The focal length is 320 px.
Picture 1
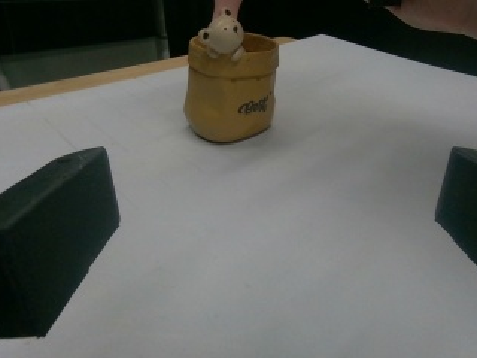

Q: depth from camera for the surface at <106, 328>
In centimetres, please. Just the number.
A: 15.4
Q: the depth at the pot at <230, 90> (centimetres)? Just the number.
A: 26.2
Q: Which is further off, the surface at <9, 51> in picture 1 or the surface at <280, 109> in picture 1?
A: surface at <9, 51> in picture 1
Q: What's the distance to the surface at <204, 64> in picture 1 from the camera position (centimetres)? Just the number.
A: 25.8
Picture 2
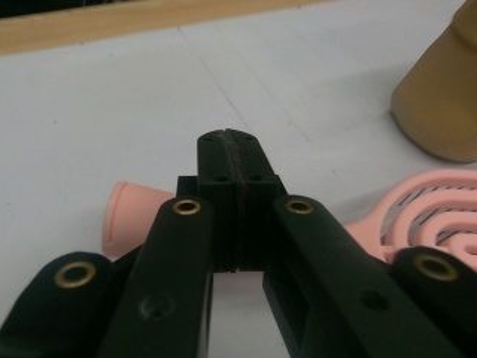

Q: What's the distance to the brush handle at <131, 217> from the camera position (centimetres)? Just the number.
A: 11.8
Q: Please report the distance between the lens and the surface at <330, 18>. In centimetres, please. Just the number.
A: 29.8
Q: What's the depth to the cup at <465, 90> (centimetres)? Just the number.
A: 17.6
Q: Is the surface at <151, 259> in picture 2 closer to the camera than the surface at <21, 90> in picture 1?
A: yep
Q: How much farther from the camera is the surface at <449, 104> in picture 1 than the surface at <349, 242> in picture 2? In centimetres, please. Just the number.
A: 31.8
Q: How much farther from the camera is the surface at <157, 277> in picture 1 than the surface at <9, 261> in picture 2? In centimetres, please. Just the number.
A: 4.6
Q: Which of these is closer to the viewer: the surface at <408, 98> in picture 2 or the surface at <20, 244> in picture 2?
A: surface at <20, 244> in picture 2
